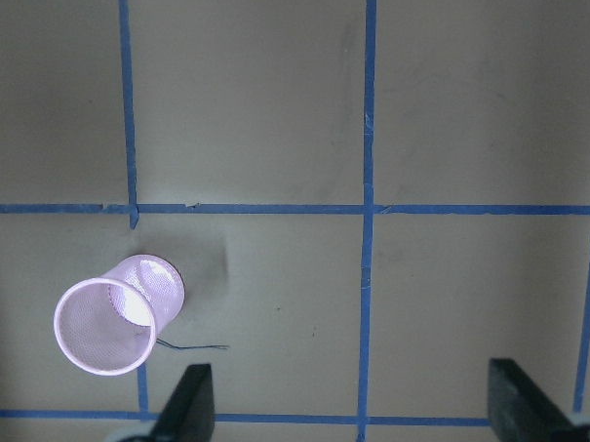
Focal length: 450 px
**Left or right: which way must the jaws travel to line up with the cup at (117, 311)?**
left

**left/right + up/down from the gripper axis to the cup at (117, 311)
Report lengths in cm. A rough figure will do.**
23 left, 9 down

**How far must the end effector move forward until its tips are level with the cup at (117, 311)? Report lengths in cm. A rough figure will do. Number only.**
32

